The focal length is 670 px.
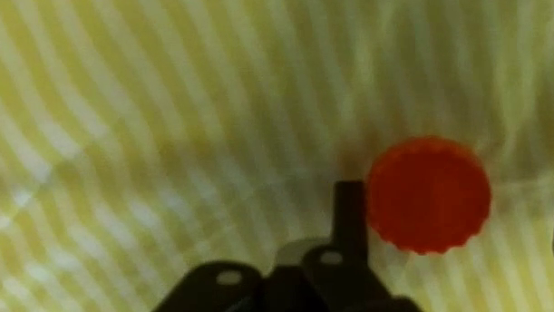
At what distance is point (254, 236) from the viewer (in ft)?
0.56

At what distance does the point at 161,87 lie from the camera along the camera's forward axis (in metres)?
0.15

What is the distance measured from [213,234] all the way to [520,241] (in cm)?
8.3

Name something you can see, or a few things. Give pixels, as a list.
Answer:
- orange ring (430, 197)

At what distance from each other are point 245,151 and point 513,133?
0.07m

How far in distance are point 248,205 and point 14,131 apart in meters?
0.06

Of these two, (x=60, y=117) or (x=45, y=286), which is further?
(x=45, y=286)

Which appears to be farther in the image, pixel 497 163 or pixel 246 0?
pixel 497 163

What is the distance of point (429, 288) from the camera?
18.4 cm

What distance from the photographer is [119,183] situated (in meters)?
0.16

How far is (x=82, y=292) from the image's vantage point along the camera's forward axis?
179 millimetres

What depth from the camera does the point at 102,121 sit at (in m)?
0.15

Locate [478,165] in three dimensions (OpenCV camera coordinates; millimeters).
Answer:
(49, 2, 157)

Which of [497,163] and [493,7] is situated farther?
[497,163]

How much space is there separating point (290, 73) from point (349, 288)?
0.06 m

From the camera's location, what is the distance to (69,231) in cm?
17.0

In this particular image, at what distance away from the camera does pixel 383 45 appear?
14.7cm

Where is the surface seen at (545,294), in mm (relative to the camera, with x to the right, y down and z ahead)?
(78, 40, 187)
